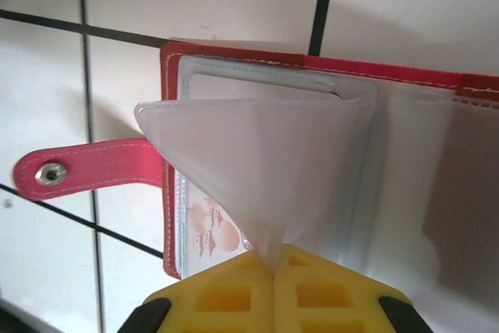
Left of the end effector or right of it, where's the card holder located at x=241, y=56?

Left.

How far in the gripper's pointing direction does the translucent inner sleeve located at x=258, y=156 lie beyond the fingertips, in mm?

~8mm.

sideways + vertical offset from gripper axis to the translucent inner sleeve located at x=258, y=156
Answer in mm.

Left 4mm, up 30mm.

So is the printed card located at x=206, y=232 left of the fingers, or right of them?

Left.

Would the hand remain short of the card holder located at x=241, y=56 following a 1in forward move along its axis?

Yes.

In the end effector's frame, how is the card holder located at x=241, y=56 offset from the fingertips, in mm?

Left 11mm, up 48mm, forward 48mm.

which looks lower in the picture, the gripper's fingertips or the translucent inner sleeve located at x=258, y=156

The gripper's fingertips.

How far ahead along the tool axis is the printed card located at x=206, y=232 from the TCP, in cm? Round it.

~3cm.

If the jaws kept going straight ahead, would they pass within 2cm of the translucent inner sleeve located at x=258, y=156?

No.

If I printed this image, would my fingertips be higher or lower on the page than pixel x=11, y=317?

Higher.

